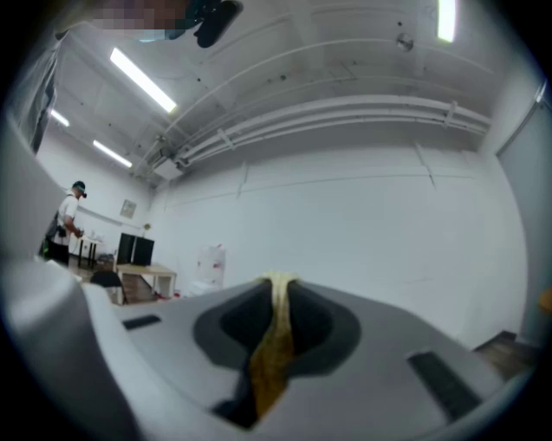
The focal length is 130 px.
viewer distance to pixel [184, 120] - 2.0 metres
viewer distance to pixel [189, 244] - 2.0 metres
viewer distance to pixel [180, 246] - 2.1 metres
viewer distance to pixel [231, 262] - 1.6 metres
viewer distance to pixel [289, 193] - 1.5 metres
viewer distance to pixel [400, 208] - 1.0 metres
